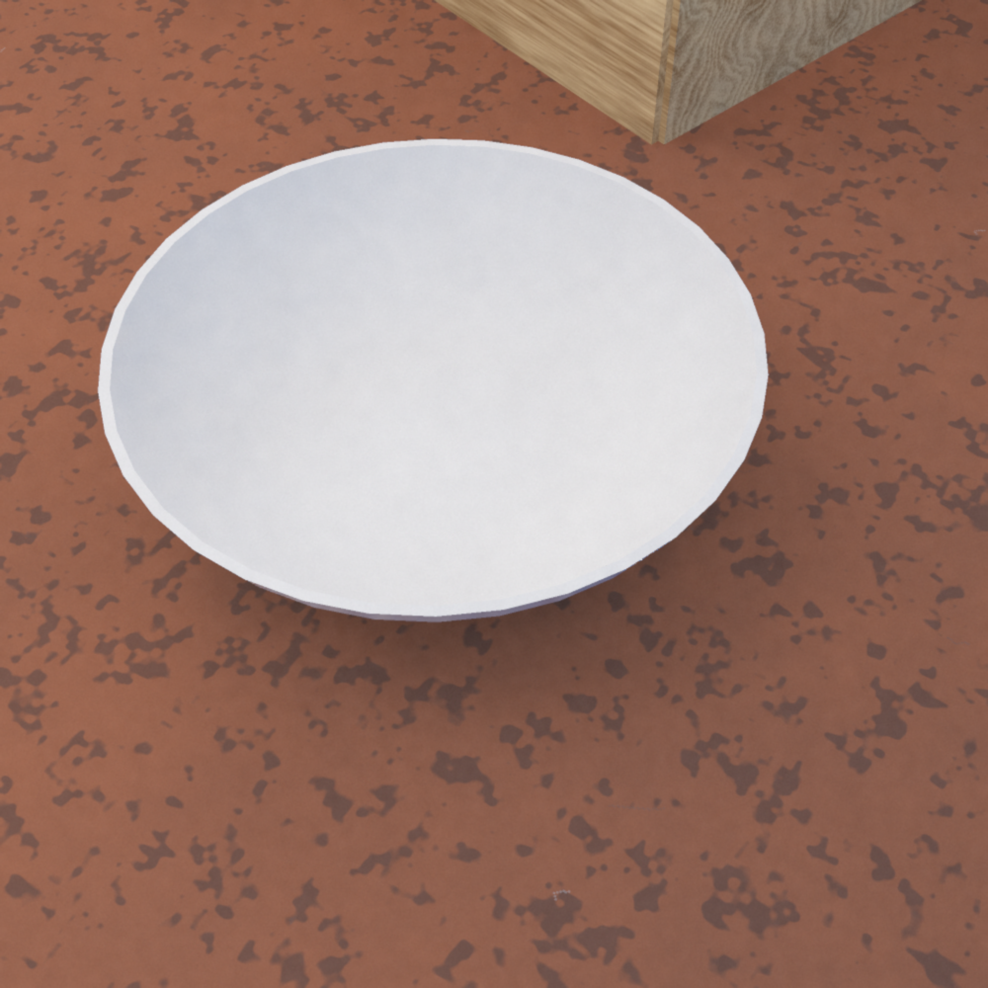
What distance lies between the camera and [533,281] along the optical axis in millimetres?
436

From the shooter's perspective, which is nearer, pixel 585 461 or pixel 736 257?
pixel 585 461

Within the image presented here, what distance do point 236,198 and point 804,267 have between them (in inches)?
7.37

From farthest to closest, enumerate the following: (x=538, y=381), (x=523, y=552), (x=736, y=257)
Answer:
(x=736, y=257) → (x=538, y=381) → (x=523, y=552)

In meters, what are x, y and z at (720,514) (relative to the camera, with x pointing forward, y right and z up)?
(0.393, 0.065, -0.006)

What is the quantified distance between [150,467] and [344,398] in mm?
74

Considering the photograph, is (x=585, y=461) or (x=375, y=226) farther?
(x=375, y=226)

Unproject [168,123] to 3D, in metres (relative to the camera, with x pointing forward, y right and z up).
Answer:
(0.510, -0.121, 0.137)

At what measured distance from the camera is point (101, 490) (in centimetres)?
39.9

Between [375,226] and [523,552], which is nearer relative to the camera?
[523,552]

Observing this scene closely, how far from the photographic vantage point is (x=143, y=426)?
1.224 feet

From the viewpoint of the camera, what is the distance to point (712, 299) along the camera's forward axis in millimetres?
399

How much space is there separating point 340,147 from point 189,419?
0.155m

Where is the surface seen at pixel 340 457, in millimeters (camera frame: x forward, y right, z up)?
(401, -45, 11)

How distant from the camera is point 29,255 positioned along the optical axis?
18.26 inches

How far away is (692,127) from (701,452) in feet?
0.598

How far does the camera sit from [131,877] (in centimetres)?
32.4

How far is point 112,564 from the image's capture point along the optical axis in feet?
1.253

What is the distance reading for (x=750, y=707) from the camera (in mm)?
353

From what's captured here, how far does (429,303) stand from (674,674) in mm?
150

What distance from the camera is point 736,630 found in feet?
1.206

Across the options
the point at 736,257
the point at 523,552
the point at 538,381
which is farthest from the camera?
the point at 736,257

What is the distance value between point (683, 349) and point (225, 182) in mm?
186
